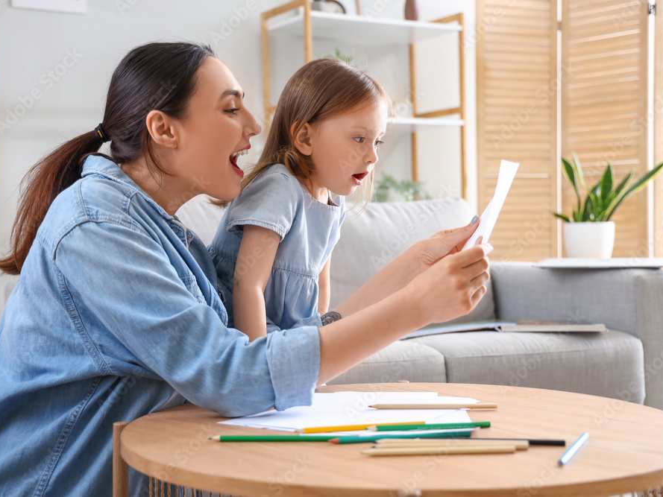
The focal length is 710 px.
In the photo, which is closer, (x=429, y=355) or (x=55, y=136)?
(x=429, y=355)

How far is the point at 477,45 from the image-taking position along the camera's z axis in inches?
152

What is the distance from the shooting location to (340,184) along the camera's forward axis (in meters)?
1.36

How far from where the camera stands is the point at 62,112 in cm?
285

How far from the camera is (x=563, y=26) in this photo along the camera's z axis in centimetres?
386

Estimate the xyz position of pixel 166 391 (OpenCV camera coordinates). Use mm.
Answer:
(-213, 185, 915)

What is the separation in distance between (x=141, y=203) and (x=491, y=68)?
3.26 meters

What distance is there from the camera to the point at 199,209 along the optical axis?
7.18ft

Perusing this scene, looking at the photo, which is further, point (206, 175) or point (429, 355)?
point (429, 355)

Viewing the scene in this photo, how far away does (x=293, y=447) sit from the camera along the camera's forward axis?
0.72 metres

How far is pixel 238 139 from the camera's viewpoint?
41.5 inches

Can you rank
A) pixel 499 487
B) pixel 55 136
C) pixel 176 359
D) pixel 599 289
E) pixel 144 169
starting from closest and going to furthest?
pixel 499 487 → pixel 176 359 → pixel 144 169 → pixel 599 289 → pixel 55 136

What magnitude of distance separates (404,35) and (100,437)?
9.99 feet

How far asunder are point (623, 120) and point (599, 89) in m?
0.21

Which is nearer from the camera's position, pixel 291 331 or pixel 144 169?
pixel 291 331

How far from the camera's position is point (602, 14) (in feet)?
12.3

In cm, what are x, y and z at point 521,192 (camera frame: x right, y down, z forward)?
(103, -30, 383)

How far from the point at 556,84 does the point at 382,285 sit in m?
3.01

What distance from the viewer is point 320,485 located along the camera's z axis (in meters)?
0.60

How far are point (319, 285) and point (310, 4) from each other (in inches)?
76.7

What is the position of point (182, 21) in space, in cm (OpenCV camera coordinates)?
(-66, -100, 311)

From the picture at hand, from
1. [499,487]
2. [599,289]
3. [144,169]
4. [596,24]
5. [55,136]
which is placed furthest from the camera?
[596,24]

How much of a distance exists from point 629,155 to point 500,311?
5.39 ft
